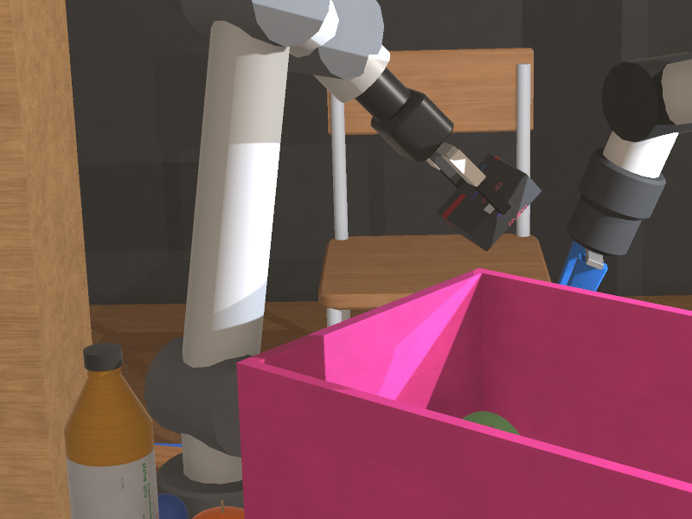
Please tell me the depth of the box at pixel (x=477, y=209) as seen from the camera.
159 cm
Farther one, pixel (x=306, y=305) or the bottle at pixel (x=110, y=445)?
Pixel (x=306, y=305)
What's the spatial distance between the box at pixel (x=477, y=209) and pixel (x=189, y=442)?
40 cm
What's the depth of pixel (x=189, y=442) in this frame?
138 cm
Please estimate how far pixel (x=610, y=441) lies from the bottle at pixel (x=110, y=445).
41 cm
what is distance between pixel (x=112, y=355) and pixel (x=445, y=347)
29 cm
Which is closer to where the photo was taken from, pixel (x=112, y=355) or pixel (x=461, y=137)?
Pixel (x=112, y=355)
